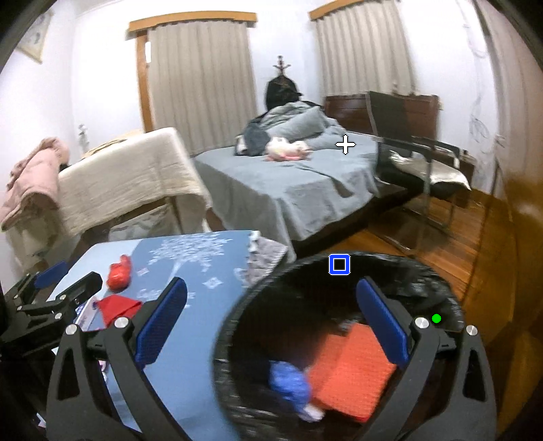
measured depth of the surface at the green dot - 20.2 cm
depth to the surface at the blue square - 34.7 cm
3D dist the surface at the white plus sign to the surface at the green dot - 157.1 cm
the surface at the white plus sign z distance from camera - 152.6 cm
